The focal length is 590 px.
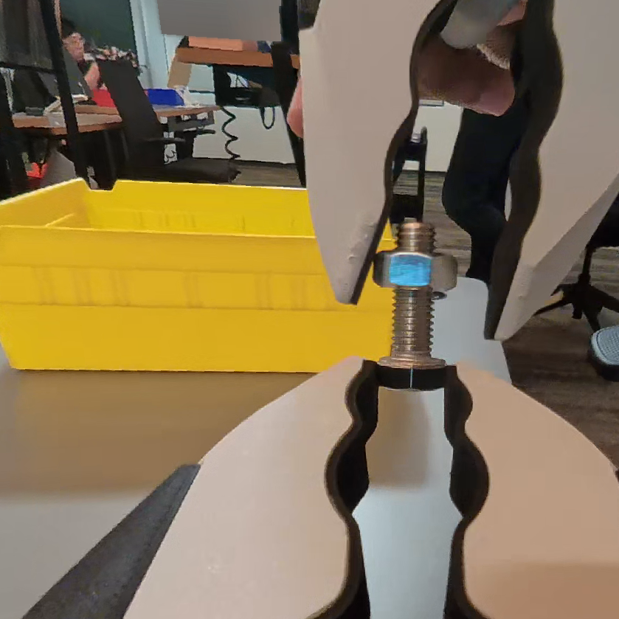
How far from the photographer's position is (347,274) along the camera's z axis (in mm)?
137

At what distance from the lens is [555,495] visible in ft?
0.26

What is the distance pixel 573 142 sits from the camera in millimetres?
133

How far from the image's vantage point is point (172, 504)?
0.09 m

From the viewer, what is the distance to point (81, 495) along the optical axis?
1.035 ft

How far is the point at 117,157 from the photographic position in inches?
169.34

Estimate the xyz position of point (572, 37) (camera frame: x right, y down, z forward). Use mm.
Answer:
(59, -58, 134)

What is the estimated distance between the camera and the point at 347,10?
13.3 cm

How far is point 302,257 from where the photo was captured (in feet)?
1.32

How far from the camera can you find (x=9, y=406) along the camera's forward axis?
16.25 inches
